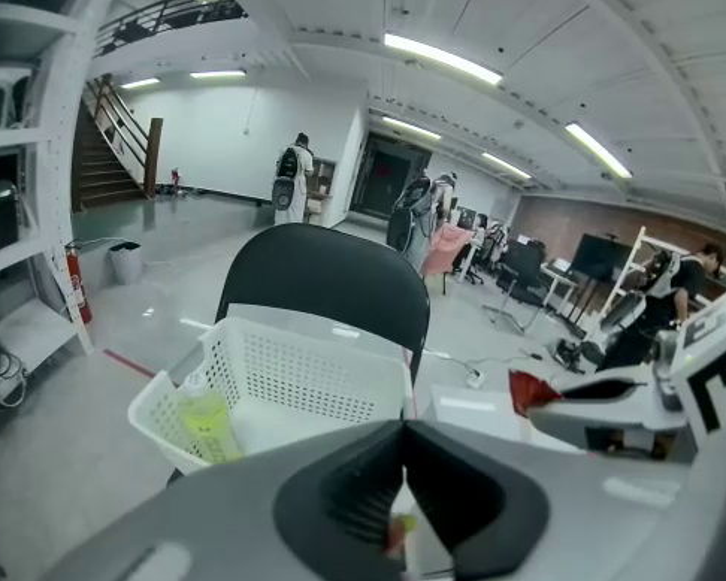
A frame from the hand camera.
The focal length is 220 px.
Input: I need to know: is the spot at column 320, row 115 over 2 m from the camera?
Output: Yes.
